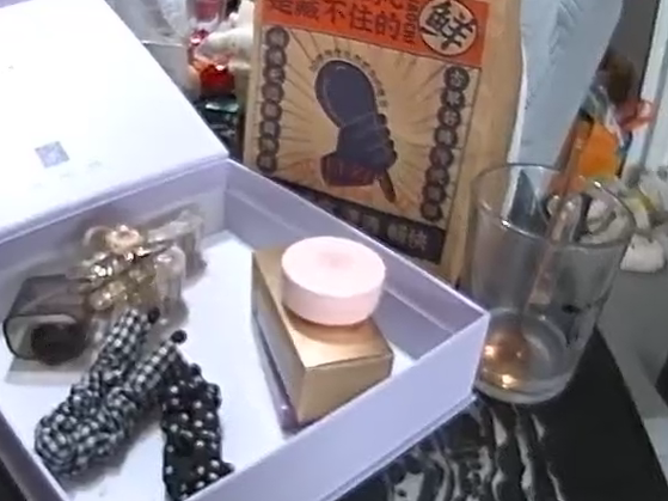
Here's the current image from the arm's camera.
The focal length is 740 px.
Q: The pink round compact width? Answer in centimetres.
A: Around 4.7 cm.
Q: Could you estimate how far the lilac box is from the camera? Answer in centimetres.
A: Around 45.1 cm.
Q: Length of the straight line joining the lilac box near (11, 116) and the pink round compact near (329, 279)? Answer in centimetres.
A: Around 25.0 cm.
Q: Estimate the camera's range to the pink round compact. Answer in centimetres.
A: Around 34.1 cm.
